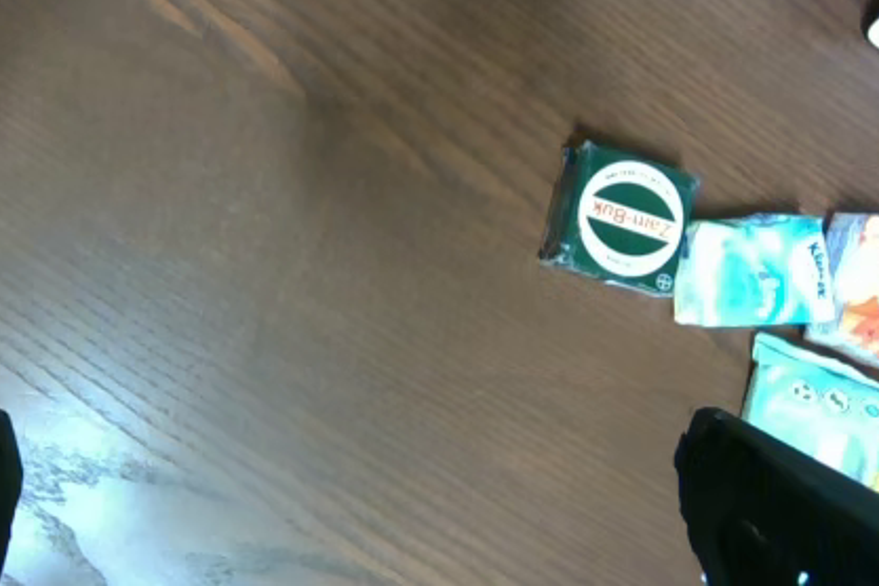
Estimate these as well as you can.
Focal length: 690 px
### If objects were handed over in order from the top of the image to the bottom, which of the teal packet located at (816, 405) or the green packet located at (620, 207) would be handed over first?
the green packet

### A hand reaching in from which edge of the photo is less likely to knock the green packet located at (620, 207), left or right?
left

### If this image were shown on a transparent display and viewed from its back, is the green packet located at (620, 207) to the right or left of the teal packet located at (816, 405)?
right

